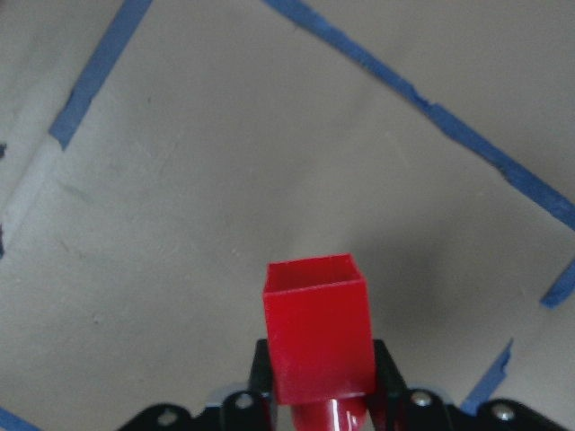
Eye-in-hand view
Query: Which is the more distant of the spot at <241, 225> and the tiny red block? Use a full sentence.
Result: Looking at the spot at <241, 225> and the tiny red block, the one further back is the spot at <241, 225>.
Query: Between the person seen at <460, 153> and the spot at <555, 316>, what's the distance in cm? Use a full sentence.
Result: I can't find the person in this picture.
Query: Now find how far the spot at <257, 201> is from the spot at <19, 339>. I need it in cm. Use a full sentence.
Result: The distance of the spot at <19, 339> from the spot at <257, 201> is about 13.5 centimeters.
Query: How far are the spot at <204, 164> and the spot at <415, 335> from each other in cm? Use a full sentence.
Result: A straight line from the spot at <204, 164> to the spot at <415, 335> would be 13.2 centimeters long.
